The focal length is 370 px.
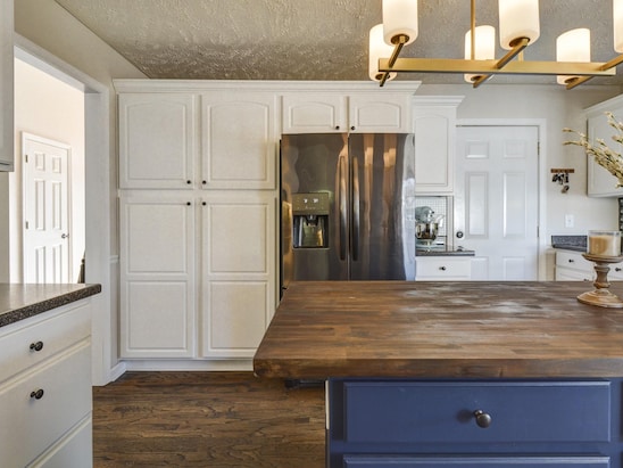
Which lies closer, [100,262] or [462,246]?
[100,262]

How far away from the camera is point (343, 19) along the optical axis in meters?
2.29

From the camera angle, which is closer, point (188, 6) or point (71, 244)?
point (188, 6)

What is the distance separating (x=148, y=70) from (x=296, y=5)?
157cm

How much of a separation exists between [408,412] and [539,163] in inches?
136

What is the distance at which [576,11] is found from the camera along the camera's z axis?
84.7 inches

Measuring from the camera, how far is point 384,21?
1.22 metres

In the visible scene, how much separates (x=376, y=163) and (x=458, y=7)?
1.01 meters

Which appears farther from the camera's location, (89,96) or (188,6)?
(89,96)

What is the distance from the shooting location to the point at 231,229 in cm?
277

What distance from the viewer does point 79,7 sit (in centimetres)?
222

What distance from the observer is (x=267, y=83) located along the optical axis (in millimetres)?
2719

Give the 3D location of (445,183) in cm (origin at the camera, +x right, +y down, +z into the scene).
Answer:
(109, -41, 296)

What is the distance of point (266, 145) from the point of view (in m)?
2.75

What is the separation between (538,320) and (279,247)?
198 centimetres

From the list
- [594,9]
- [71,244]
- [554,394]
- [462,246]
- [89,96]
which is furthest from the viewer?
[71,244]

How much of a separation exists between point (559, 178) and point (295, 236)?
8.65ft

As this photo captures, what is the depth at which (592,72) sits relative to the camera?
1.38 meters

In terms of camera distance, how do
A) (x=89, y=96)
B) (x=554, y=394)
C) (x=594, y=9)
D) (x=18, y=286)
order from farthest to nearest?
(x=89, y=96) → (x=594, y=9) → (x=18, y=286) → (x=554, y=394)

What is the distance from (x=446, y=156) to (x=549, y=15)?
1105 millimetres

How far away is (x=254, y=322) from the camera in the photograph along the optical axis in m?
2.78

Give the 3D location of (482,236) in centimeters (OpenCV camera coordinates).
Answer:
(162, 2, 342)

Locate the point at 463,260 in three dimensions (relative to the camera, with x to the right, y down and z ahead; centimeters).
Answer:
(116, 20, 276)
